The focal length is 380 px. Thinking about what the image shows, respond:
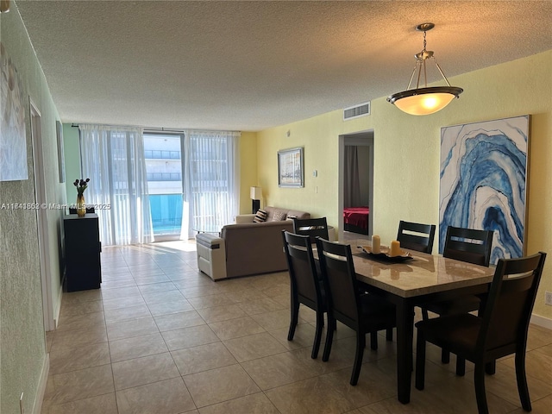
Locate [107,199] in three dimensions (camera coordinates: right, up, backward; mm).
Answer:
(-3413, 148, -7648)

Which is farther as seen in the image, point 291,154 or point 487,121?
point 291,154

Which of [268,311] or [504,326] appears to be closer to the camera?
[504,326]

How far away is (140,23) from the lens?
2586mm

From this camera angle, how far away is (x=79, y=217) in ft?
15.4

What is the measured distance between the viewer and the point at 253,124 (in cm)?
761

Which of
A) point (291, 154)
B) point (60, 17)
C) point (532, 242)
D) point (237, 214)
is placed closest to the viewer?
point (60, 17)

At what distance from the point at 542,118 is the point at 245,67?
2.72 meters

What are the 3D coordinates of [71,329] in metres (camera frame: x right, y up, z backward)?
(-1.88, -1.13, -3.47)

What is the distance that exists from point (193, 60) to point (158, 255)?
4.24m

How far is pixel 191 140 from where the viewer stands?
834 centimetres

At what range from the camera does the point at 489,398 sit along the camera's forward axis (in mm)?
2340

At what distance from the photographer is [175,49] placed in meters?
3.10

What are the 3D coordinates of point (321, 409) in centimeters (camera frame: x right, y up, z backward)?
(27, -120, -225)

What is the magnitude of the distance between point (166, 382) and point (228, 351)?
0.58 m

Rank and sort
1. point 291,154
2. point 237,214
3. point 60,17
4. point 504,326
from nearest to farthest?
point 504,326 < point 60,17 < point 291,154 < point 237,214

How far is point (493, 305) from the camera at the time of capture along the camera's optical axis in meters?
1.98

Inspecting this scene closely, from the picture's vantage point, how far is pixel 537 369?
2.69m

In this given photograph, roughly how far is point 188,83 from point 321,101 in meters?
1.94

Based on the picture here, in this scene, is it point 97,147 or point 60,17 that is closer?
point 60,17

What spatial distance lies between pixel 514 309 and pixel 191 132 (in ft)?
23.9

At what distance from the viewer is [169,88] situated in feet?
14.6

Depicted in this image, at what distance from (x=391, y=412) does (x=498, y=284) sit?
3.18ft
